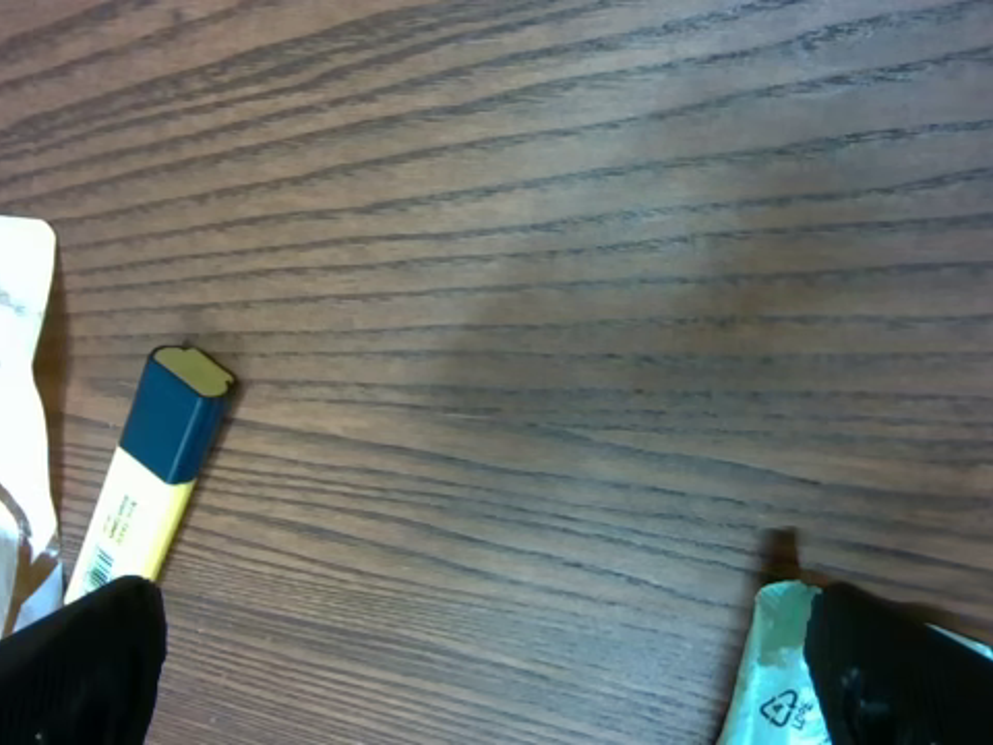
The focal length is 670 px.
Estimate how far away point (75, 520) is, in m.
0.23
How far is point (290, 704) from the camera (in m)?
0.22
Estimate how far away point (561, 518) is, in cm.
17.2
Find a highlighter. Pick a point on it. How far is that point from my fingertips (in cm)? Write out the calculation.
Where the fingertips would meet: at (488, 616), depth ≈ 9.5 cm
Highlighter: at (187, 383), depth ≈ 18.2 cm
Ahead = object depth − fingertip depth = 18.2 − 9.5 = 8.7 cm
Right of the fingertips ≈ -8.2 cm
Down from the fingertips ≈ -3.1 cm
Distance = √(ahead² + right² + down²) = √(8.7² + (-8.2)² + (-3.1)²) = 12.4 cm
